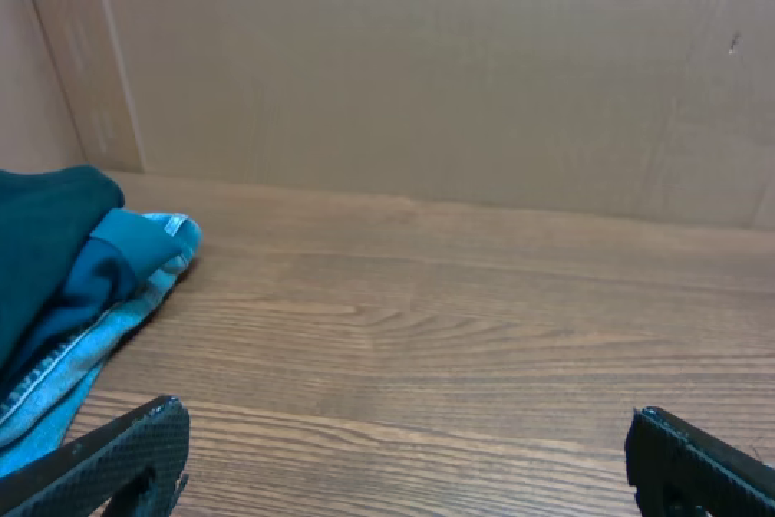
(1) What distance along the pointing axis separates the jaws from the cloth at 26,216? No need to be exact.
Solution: 20 centimeters
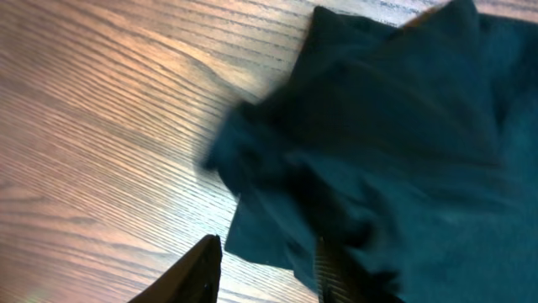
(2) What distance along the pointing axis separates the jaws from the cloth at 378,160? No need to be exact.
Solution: 8 centimeters
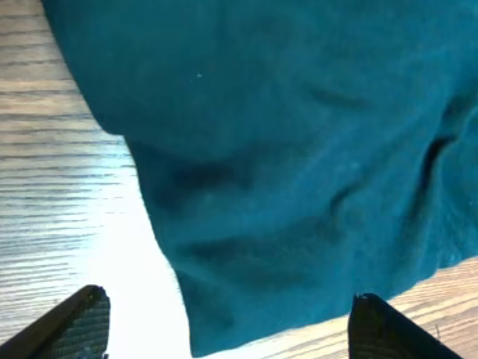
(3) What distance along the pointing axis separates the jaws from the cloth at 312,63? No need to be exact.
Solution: 9 centimeters
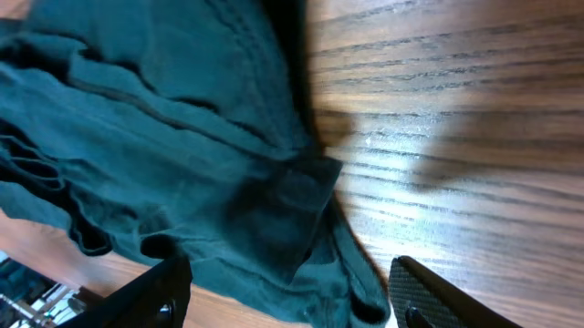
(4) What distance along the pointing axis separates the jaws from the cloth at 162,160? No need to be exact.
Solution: 5 centimeters
